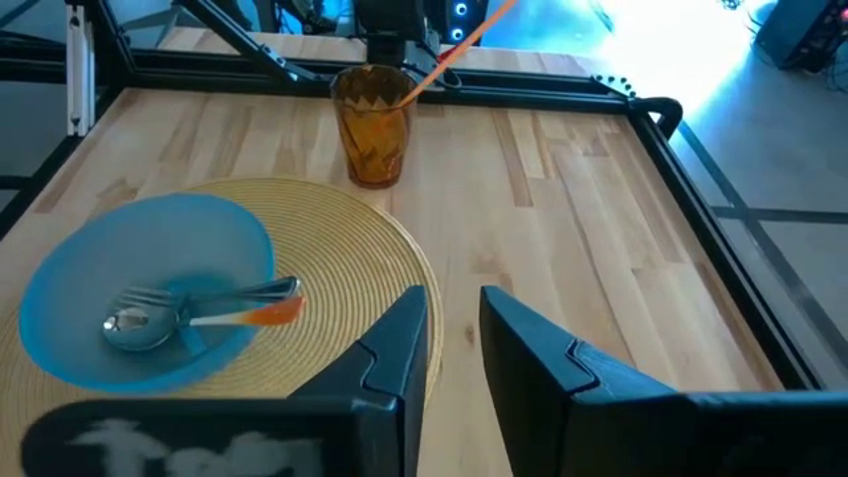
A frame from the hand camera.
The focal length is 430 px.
Q: To get my fingers lined up with the pale blue bowl at column 180, row 240, which way and how far do I move sideways, in cm?
A: 22.3 left
Q: Compute the lateral displacement of the amber cup at column 369, row 88 from the center of the fingertips. (in cm)
A: 6.8 left
Q: Relative to where the hand is now, is the thin orange stick at column 422, row 86 left or right?
A: left
Q: From the gripper's perspective, how far above or below its aim is the thin orange stick at column 422, row 86, in cm?
A: 4.4 up
Q: What advance is still needed to bring the fingertips level with the pale blue bowl at column 180, row 240, in cm? Just the number.
A: 25.5
